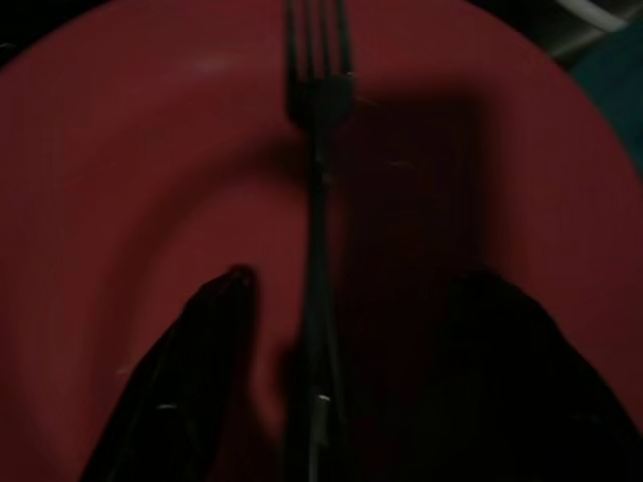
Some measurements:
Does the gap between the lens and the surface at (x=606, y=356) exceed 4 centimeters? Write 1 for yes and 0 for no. 1
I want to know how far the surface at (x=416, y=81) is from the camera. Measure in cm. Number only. 12.3
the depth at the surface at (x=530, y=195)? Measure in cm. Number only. 11.0
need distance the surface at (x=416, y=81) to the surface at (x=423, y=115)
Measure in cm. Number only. 1.1
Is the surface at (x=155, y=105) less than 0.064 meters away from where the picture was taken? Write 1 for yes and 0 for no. 0
